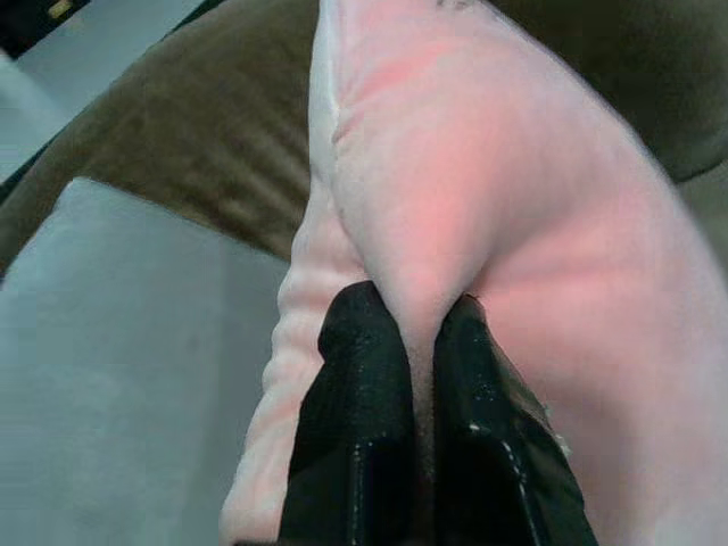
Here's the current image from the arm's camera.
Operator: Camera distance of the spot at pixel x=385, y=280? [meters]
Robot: Depth: 0.078 m.
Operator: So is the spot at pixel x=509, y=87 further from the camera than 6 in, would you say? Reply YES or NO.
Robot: NO
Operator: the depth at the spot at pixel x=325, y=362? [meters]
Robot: 0.071 m, roughly.
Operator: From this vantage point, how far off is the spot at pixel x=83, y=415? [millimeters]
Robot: Estimated at 236 mm.
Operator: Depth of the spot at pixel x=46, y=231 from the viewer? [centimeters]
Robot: 30.6 cm from the camera.
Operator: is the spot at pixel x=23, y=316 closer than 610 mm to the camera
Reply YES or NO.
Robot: YES
